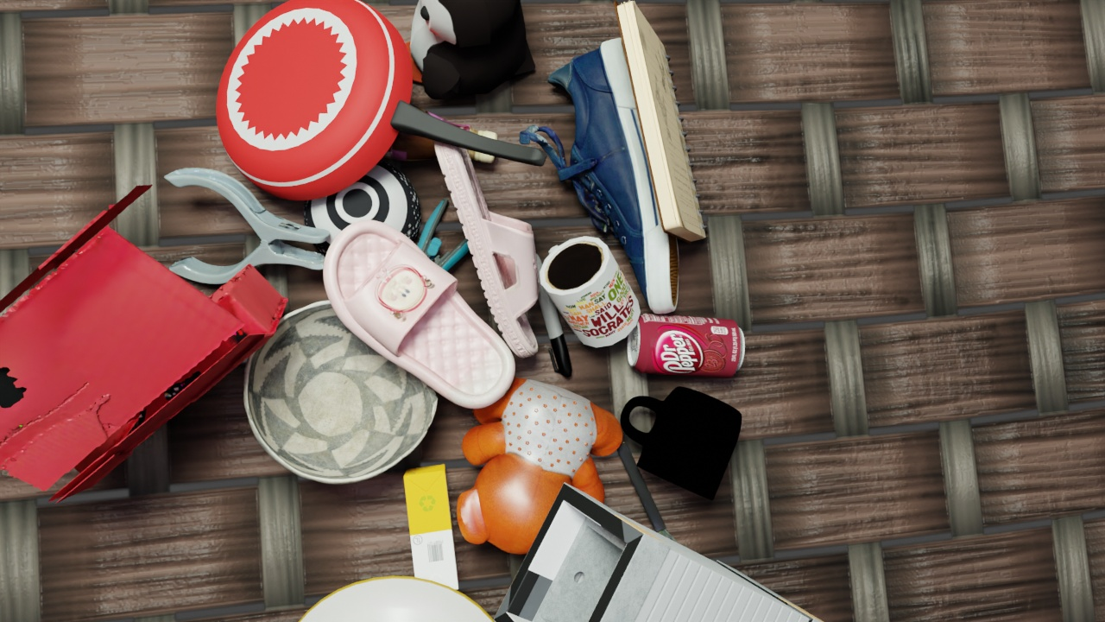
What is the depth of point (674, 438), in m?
0.78
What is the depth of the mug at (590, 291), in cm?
81.8
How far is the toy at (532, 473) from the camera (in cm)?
80.5
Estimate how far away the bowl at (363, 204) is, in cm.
81.0
